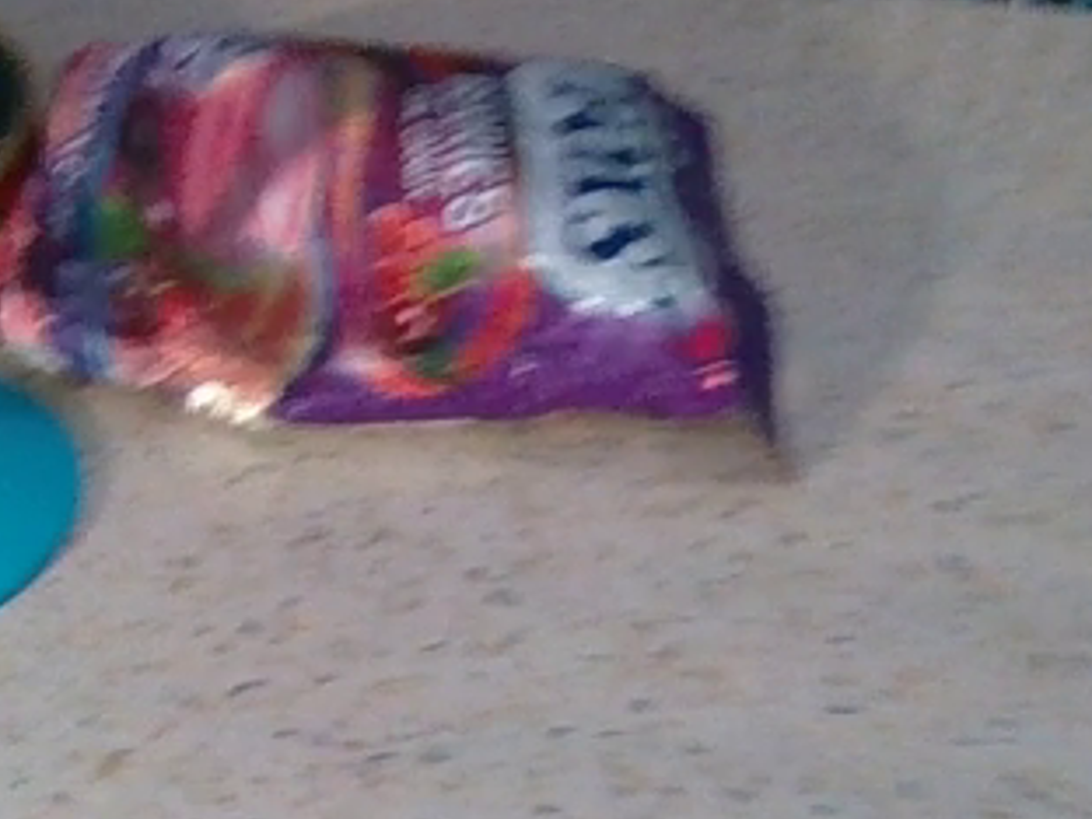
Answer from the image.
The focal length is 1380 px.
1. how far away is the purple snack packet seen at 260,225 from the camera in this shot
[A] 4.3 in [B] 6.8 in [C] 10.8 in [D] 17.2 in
[C] 10.8 in
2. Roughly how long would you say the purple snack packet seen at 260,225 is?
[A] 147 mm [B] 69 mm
[A] 147 mm
